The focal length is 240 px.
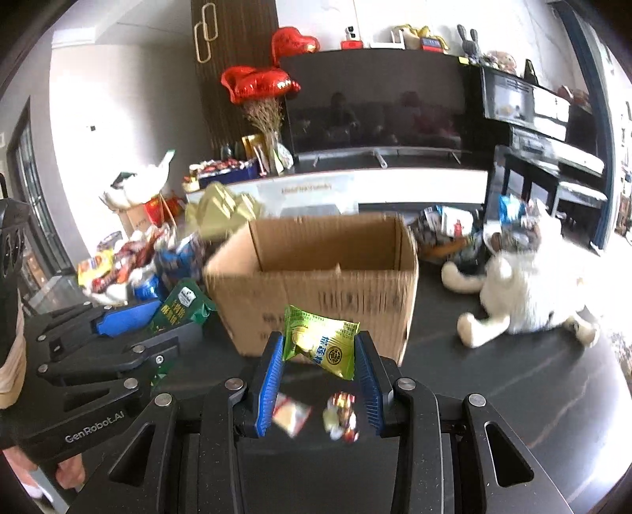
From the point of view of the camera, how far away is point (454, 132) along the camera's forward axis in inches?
49.62

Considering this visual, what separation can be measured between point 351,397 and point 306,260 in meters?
0.217

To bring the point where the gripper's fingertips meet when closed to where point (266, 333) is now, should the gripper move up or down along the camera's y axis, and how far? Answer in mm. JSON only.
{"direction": "down", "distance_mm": 40}

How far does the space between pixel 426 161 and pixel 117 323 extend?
1571mm

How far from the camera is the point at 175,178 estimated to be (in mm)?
2507

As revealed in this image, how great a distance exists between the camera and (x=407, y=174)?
121.9 cm

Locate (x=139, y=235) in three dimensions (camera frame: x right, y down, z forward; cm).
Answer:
(-49.7, -10.1, 53.3)

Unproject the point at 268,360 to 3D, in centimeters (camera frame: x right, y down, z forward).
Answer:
(-2.0, 3.4, 9.0)

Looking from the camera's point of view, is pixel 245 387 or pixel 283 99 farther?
pixel 283 99

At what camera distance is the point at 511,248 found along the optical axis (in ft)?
1.294

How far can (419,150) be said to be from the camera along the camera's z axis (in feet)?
4.495

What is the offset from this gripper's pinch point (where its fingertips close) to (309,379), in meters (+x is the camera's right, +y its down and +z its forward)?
(-0.015, 0.105, 0.171)

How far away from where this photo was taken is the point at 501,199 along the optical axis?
41.1 cm

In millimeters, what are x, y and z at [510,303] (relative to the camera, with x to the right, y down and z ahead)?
(281, 46, 276)

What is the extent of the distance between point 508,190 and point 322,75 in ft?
5.500

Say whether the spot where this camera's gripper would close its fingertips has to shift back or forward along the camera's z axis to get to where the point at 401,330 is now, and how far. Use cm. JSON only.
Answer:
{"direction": "forward", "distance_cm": 11.7}

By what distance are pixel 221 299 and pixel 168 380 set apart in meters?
0.194

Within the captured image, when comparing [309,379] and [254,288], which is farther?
[309,379]

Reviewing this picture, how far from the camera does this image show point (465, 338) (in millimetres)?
292

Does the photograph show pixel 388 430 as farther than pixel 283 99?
No

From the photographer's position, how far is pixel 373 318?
242mm

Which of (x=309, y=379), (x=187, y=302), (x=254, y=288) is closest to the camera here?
(x=187, y=302)

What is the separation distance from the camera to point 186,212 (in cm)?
48.4

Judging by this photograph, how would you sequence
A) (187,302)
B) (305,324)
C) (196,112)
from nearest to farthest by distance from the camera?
(305,324) < (187,302) < (196,112)

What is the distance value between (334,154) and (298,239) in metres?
1.341

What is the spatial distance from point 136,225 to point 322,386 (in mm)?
2351

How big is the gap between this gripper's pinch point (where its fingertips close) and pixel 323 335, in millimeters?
11
